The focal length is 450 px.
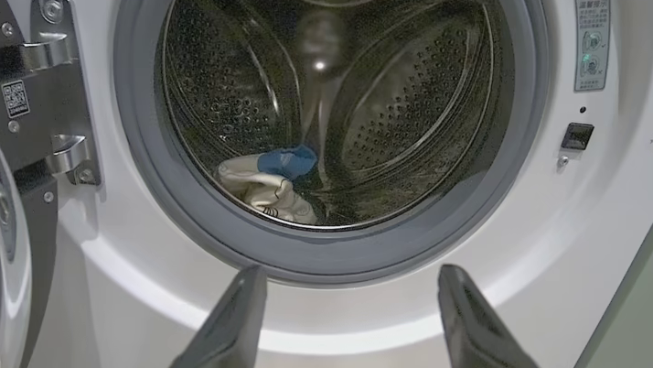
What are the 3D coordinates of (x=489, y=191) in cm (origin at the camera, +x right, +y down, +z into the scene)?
(14.4, 0.8, 38.8)

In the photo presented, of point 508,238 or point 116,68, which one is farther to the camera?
point 508,238

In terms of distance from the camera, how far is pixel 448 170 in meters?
0.439

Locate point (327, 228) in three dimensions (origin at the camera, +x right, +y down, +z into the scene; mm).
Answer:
(1, 49, 481)

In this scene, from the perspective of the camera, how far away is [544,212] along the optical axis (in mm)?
399

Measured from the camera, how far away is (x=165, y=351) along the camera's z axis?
447 mm

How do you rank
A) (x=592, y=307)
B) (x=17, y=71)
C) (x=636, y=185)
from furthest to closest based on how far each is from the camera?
(x=592, y=307), (x=636, y=185), (x=17, y=71)

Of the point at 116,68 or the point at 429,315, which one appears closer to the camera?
the point at 116,68

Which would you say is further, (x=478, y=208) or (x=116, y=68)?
(x=478, y=208)

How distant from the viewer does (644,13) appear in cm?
30.6

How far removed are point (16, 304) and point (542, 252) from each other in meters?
0.403

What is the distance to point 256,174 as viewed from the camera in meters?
0.472

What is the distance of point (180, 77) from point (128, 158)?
0.328 feet

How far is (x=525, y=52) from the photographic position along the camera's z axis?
0.329 m

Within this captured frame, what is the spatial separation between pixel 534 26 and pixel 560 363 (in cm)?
37.0

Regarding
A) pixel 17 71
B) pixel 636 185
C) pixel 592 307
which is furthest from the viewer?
pixel 592 307

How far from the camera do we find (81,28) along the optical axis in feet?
1.056

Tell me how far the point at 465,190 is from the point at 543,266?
0.107 metres

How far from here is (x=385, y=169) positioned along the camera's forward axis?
490 mm

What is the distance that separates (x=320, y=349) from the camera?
0.459 metres

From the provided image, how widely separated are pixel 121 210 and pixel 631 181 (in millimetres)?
438

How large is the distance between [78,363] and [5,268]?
30.9 centimetres

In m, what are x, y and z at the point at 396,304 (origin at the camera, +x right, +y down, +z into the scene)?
(0.071, 0.125, 0.449)
